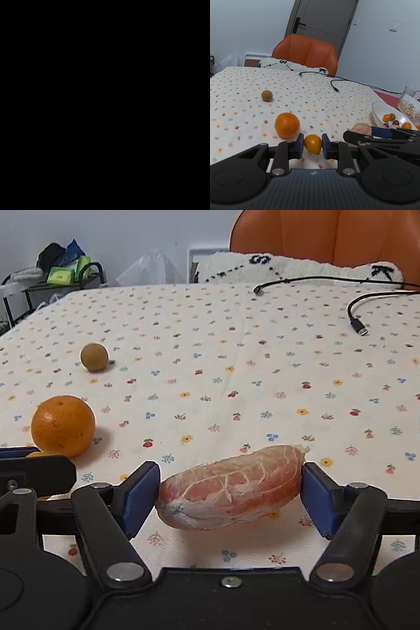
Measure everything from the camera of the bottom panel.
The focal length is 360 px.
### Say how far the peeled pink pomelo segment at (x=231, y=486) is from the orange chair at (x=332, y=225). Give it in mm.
812 millimetres

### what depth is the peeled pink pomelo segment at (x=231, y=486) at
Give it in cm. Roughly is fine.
12 centimetres

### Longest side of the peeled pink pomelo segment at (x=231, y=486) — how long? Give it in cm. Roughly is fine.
6 centimetres

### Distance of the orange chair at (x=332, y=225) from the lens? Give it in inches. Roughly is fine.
31 inches

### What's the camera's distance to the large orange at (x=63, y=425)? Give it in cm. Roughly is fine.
20 centimetres

